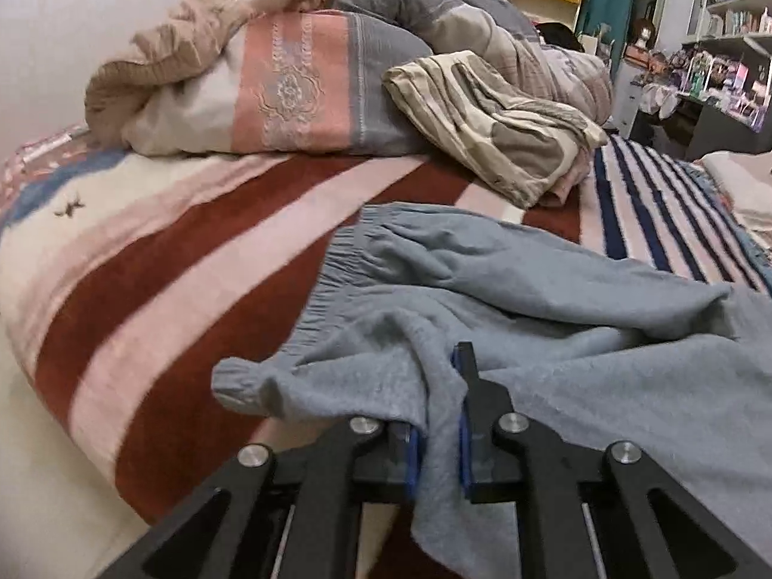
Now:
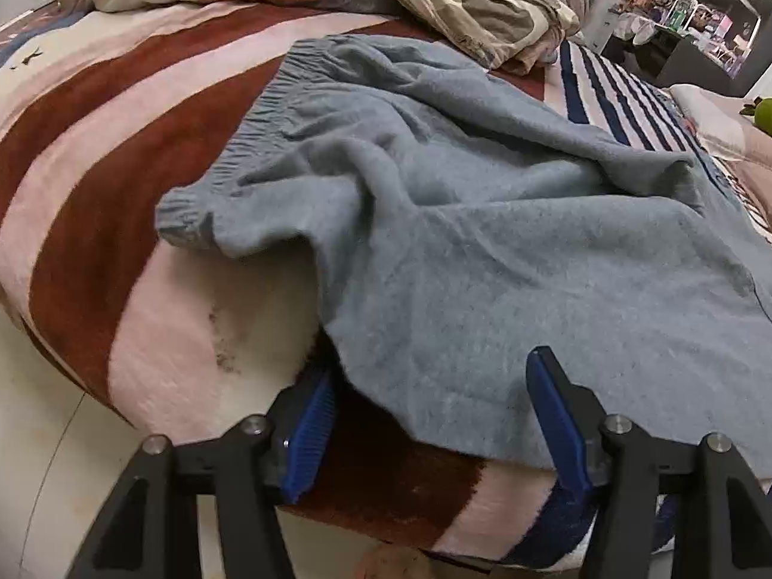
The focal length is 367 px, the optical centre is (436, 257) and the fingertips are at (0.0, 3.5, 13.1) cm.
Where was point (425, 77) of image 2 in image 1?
[461, 273]
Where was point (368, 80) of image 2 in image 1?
[408, 278]
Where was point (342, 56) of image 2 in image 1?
[379, 254]
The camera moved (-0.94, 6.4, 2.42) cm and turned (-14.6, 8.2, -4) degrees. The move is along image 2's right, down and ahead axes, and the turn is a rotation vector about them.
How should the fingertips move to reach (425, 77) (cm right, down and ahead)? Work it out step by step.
In image 1: (461, 273)
Lens distortion: too large to triangulate
Depth ~ 22.1 cm
Right of the camera ~ -0.8 cm
Down from the camera ~ -11.9 cm
Offset = (right, down, depth) - fingertips = (-0.8, -11.9, 22.1) - (0.0, 3.5, 13.1) = (-0.8, -15.4, 9.0) cm
Is that point where the fingertips would close? no
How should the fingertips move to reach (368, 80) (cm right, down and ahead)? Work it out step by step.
In image 1: (408, 278)
Lens distortion: too large to triangulate
Depth ~ 21.4 cm
Right of the camera ~ -4.4 cm
Down from the camera ~ -11.5 cm
Offset = (right, down, depth) - fingertips = (-4.4, -11.5, 21.4) - (0.0, 3.5, 13.1) = (-4.4, -15.0, 8.3) cm
Is that point where the fingertips would close? no
